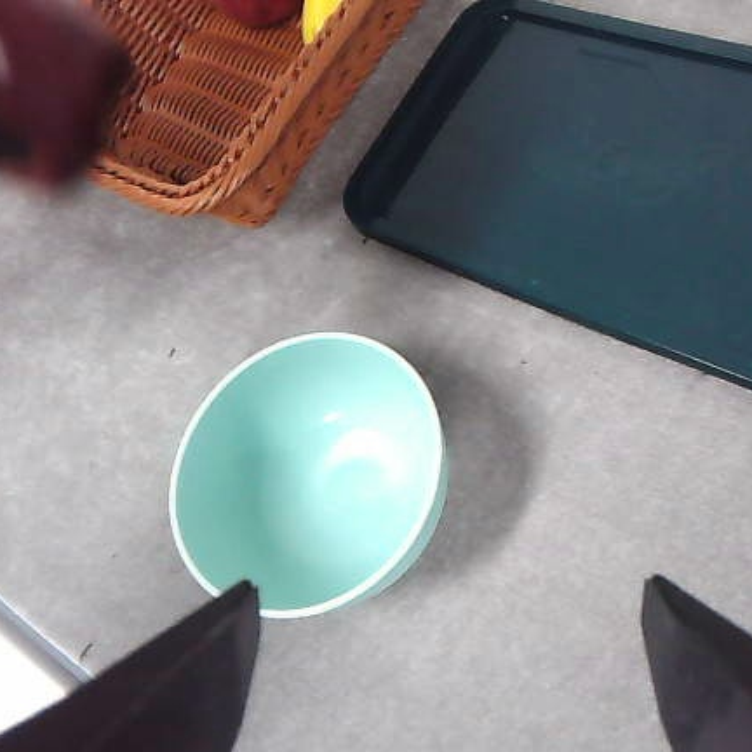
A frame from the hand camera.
I need the approach-axis distance from the fingertips to the dark tray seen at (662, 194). I need it in metres.
0.281
The dark tray — how much sideways and how much up or down to line up? I need it in metres. Positive means right and down.
[0.101, -0.035]
